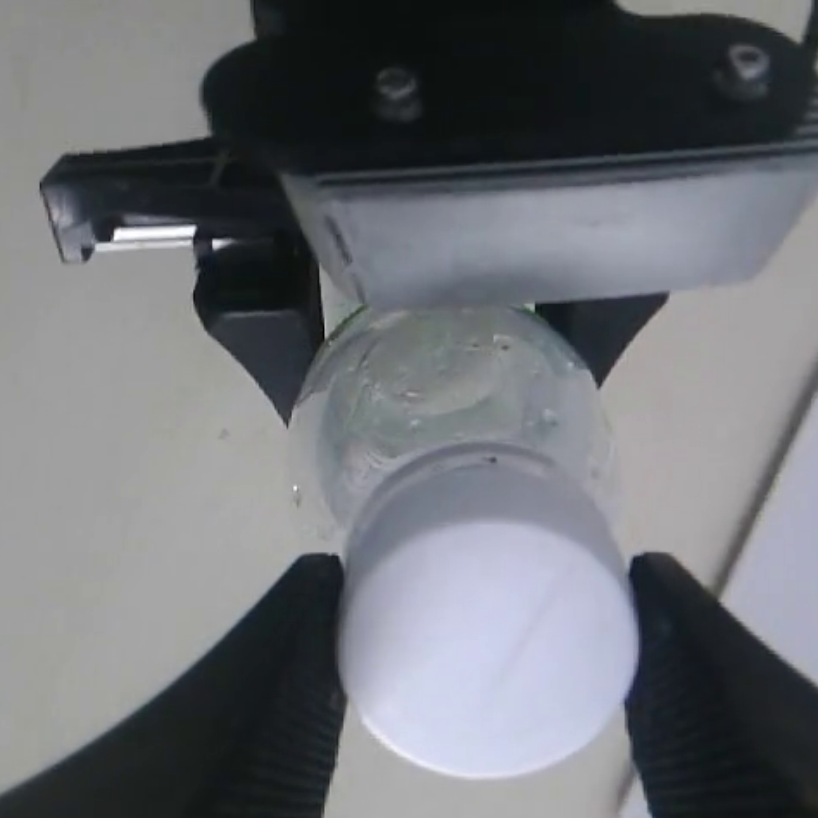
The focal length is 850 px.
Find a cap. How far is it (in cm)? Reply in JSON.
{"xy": [489, 637], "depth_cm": 9.9}
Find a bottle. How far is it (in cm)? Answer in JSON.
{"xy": [454, 449], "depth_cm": 12.3}
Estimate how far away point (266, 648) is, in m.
0.089
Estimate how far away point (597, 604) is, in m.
0.102
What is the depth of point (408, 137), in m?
0.102
